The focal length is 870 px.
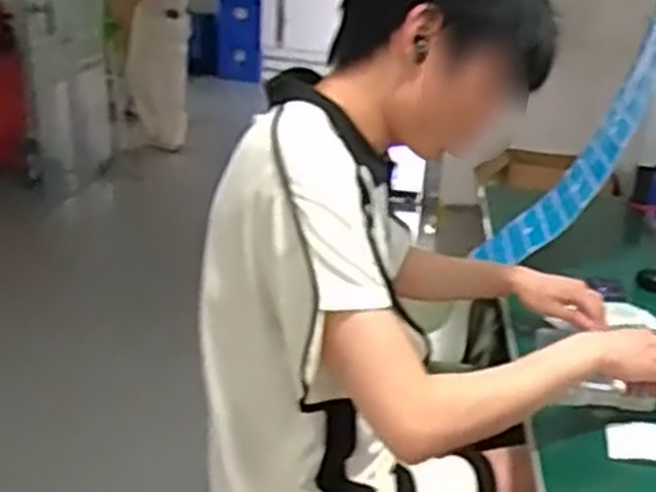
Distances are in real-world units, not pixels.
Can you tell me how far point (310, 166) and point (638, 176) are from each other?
1.361m

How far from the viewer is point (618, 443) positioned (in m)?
0.958

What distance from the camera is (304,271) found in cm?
86.8

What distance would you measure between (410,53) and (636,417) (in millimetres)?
507

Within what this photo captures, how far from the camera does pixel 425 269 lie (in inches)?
50.68

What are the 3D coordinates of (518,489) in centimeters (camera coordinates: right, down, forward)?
(25.9, 33.3, 114.0)

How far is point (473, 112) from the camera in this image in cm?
104.1

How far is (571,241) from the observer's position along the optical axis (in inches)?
78.22

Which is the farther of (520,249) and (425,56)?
(520,249)

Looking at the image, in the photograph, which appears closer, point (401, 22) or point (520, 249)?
point (401, 22)

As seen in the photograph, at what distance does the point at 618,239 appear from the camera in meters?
2.034

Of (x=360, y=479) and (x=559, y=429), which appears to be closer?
(x=559, y=429)

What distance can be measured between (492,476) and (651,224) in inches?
45.61

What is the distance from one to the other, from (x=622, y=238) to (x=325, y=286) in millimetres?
1365

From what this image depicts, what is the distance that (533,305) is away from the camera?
1224 mm

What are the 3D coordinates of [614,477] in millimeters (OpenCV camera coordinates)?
(313, 253, 902)

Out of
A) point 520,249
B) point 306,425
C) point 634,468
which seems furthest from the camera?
point 520,249

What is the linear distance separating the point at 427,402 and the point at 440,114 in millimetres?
360

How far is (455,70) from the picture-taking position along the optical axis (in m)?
0.995

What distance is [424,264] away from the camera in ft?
4.224

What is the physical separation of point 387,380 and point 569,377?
0.225 metres

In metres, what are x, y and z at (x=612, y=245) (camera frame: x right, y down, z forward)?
(0.683, -0.007, 2.026)

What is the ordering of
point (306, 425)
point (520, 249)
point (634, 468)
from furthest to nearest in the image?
point (520, 249)
point (306, 425)
point (634, 468)
